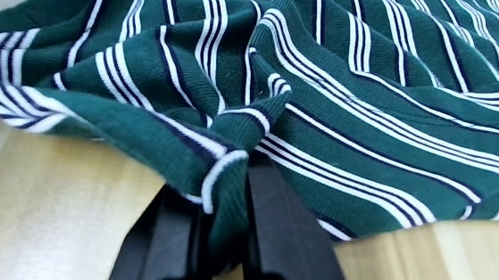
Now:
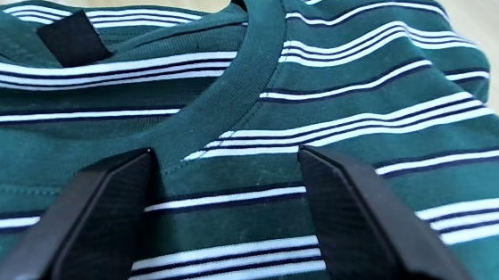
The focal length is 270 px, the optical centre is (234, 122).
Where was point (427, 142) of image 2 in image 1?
out of view
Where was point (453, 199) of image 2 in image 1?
out of view
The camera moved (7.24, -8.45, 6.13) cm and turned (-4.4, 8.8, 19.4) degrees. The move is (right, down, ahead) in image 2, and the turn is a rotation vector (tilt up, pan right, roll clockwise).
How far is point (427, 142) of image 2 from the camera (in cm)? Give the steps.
Match in image 1: out of view, so can't triangulate
Depth by eye ≈ 11.6 cm
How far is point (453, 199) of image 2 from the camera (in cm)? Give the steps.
Match in image 1: out of view, so can't triangulate
Depth by eye ≈ 10.7 cm
